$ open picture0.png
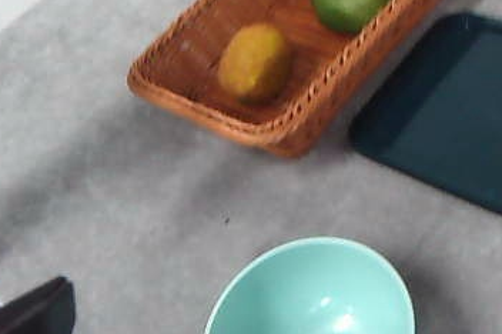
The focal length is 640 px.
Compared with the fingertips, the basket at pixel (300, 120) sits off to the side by 0.3 inches to the left.
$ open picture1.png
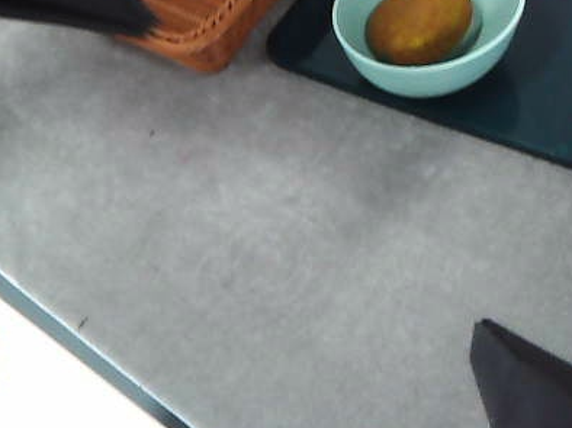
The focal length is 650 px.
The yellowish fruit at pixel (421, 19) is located 14.4 inches from the end effector's fingertips.
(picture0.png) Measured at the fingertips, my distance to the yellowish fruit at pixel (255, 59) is 15.9 inches.
